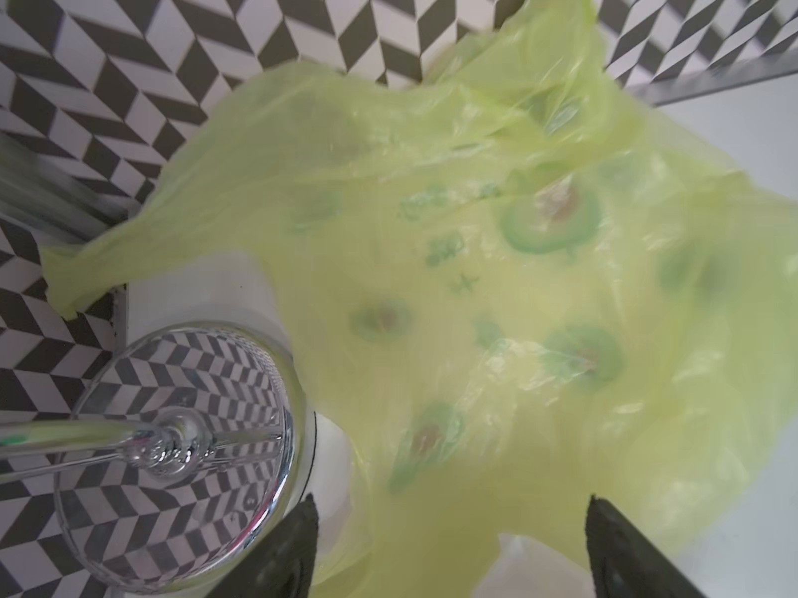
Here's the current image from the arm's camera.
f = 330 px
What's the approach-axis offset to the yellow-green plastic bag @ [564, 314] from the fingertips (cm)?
13.7

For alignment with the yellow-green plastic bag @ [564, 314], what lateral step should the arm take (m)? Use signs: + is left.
-0.085

